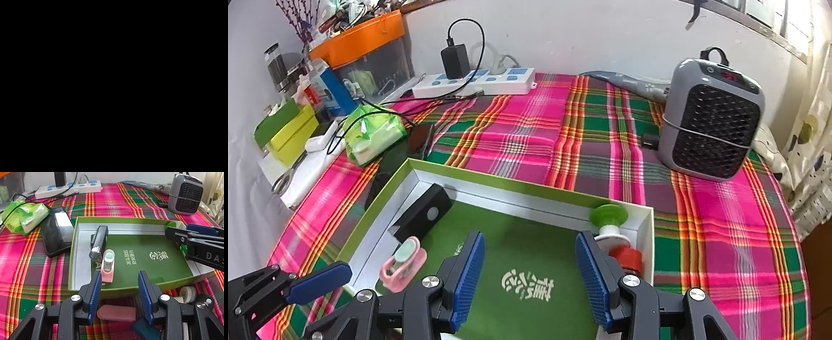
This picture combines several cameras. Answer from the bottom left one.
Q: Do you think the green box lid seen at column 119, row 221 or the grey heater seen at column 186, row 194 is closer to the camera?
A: the green box lid
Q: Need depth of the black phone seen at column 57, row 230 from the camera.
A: 24.0 cm
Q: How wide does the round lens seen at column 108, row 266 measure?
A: 1.8 cm
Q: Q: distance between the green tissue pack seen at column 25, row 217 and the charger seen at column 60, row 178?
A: 22.6 cm
